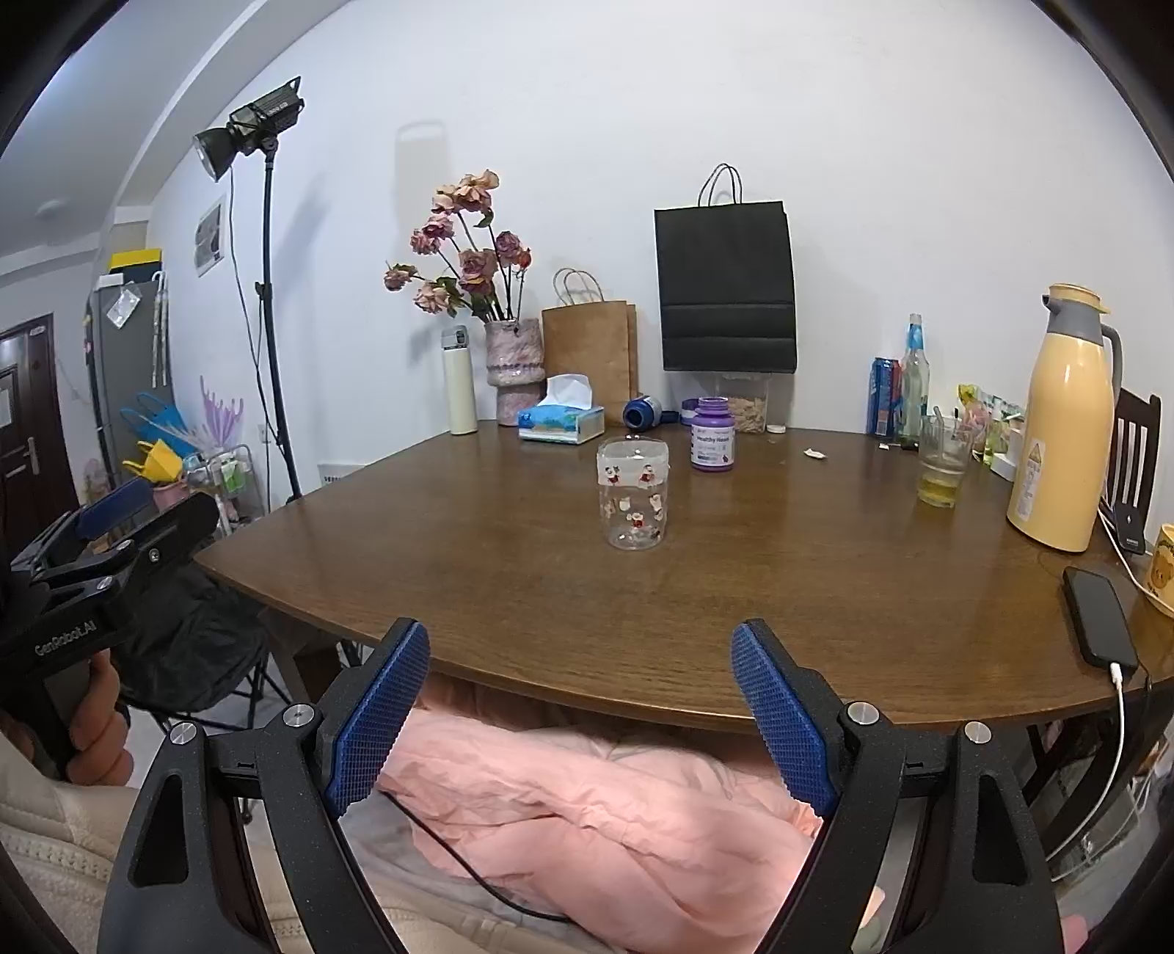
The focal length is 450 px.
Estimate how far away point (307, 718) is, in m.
0.066
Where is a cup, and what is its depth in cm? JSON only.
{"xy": [633, 468], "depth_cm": 38.5}
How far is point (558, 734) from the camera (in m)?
0.270
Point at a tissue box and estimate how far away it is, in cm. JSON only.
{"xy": [548, 422], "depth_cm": 81.3}
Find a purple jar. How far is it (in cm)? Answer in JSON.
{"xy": [711, 435], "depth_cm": 60.4}
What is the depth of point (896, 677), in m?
0.221
